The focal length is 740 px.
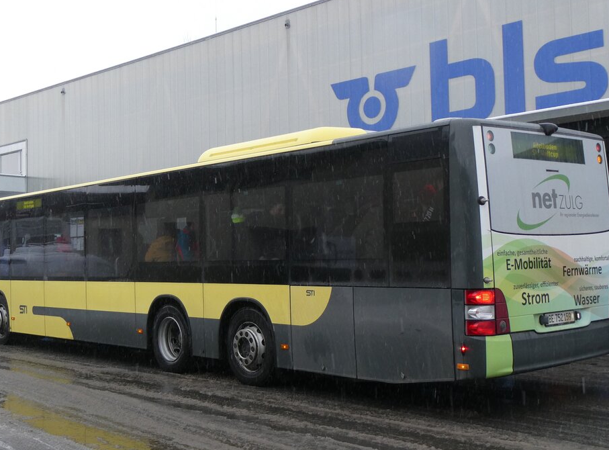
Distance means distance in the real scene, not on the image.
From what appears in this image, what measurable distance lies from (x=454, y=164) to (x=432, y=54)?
1388cm

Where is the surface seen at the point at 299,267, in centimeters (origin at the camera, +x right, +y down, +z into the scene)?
(-6, 50, 866)

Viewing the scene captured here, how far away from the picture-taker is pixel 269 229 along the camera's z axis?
29.6 feet

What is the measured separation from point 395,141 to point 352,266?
144 cm

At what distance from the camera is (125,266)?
11324 millimetres

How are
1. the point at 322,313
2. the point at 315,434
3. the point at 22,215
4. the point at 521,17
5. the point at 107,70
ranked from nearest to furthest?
the point at 315,434 < the point at 322,313 < the point at 22,215 < the point at 521,17 < the point at 107,70

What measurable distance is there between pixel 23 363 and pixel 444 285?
7.89 meters

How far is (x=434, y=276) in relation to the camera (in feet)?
23.7

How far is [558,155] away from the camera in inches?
310

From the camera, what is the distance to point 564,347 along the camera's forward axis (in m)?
7.55

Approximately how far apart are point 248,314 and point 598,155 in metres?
4.58

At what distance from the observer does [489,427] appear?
22.7 ft

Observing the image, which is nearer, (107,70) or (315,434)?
(315,434)

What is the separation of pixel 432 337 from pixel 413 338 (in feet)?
0.84

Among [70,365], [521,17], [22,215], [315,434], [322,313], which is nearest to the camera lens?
[315,434]

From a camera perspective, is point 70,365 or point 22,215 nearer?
point 70,365

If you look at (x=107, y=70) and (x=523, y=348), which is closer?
(x=523, y=348)

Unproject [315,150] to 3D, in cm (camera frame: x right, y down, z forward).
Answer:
(12, -87, 861)

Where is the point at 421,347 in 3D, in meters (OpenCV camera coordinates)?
(1.16, 1.21, 7.36)

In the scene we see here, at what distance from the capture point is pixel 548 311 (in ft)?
24.5

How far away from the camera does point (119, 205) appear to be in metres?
11.5

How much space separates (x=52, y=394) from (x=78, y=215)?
3.99 meters

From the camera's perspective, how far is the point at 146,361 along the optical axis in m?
12.2
